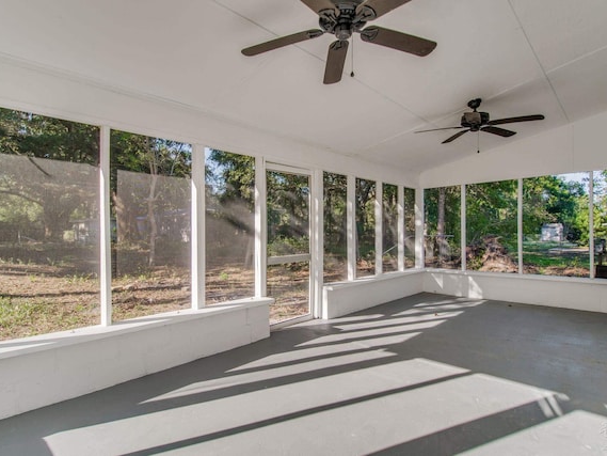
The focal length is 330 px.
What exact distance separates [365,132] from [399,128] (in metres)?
0.50

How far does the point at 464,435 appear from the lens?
2.11 metres

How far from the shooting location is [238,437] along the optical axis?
2160mm

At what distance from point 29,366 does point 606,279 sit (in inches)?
292

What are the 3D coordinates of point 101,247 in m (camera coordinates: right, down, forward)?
(-1.82, 0.17, 3.05)

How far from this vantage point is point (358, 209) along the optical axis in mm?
5773

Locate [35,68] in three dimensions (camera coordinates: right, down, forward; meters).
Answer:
(-2.06, -1.23, 2.62)

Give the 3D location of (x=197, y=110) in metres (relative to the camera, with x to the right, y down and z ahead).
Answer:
(-1.11, -1.24, 3.51)

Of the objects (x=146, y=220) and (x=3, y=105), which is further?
(x=146, y=220)

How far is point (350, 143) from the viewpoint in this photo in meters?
4.95

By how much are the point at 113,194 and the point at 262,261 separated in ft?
6.09

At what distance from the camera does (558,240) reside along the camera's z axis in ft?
18.1

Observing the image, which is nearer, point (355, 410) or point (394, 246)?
point (355, 410)

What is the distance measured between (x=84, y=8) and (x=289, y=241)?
325 cm

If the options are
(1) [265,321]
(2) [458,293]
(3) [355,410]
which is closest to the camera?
(3) [355,410]

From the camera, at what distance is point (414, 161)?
6.27 metres

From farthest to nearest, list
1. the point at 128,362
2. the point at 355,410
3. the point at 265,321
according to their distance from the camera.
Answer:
the point at 265,321 → the point at 128,362 → the point at 355,410

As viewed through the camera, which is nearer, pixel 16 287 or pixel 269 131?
pixel 16 287

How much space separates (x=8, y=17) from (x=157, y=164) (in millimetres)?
1501

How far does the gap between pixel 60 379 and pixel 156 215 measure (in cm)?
158

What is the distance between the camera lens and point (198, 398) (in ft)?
8.74

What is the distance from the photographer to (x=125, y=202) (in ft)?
10.6

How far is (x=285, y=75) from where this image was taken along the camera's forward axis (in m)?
3.10
